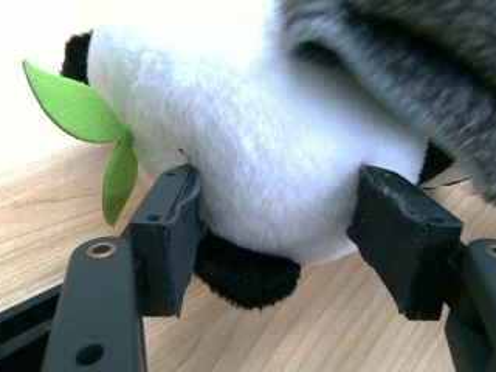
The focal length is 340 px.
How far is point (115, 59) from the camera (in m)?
0.12
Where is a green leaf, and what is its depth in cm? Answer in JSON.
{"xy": [75, 107], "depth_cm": 10.2}
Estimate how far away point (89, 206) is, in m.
0.16
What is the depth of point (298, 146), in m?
0.10
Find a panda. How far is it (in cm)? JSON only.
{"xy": [237, 104], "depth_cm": 10.3}
